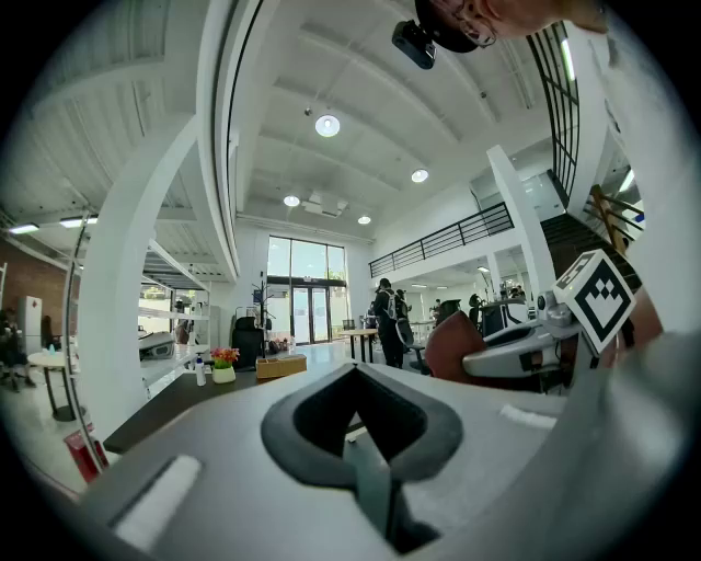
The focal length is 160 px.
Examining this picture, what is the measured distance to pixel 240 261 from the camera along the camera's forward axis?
5051 mm

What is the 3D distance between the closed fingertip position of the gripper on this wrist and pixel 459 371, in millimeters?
144

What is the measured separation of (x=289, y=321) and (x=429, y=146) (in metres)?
7.146

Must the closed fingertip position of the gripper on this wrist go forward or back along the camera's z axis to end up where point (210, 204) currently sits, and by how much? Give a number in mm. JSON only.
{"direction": "forward", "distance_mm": 1384}

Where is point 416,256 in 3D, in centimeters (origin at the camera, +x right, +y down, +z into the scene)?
(228.7, -74.8, 536.2)

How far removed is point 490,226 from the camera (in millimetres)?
3361

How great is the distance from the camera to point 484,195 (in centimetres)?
342.1

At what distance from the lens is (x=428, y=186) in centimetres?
473.7

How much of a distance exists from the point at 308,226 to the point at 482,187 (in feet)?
19.558

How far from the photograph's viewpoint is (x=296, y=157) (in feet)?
12.643

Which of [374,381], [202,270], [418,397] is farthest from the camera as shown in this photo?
[202,270]

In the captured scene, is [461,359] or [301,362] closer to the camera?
[461,359]

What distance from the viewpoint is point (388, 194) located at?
549.1cm

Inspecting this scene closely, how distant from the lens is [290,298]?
5885mm

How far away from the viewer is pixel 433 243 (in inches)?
190.25

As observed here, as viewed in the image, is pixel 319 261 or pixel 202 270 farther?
pixel 319 261

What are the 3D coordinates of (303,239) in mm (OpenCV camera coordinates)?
(-1921, -1648, 6627)

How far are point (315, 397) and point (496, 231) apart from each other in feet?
16.417

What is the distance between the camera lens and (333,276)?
7026 mm

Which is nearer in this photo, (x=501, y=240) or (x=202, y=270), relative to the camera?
(x=501, y=240)

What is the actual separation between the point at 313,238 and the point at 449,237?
16.987 feet

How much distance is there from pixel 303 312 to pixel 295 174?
15.768ft

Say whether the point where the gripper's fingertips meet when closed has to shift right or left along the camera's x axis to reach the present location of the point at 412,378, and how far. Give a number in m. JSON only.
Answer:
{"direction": "right", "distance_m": 0.026}

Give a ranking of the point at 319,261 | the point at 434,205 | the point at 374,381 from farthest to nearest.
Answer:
the point at 319,261 → the point at 434,205 → the point at 374,381

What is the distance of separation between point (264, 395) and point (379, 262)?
708.5 cm

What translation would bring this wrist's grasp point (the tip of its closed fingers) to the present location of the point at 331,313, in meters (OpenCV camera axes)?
(-0.755, 1.364, 6.374)

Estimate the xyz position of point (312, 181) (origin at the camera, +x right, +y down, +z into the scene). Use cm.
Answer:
(-119.5, -313.8, 476.4)
